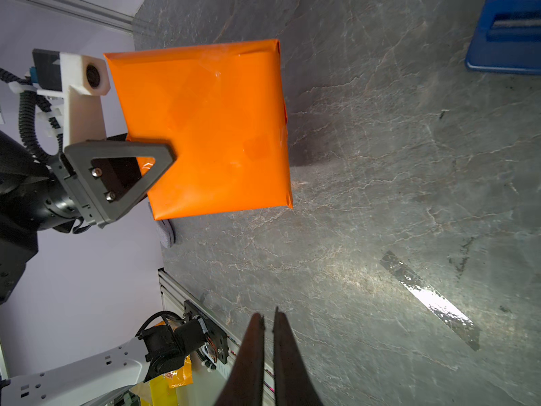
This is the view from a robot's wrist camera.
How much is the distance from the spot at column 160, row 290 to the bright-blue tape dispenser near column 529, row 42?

940mm

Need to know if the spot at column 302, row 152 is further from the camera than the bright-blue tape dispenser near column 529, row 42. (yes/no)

Yes

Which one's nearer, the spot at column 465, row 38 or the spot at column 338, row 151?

The spot at column 465, row 38

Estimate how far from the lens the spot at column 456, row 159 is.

179mm

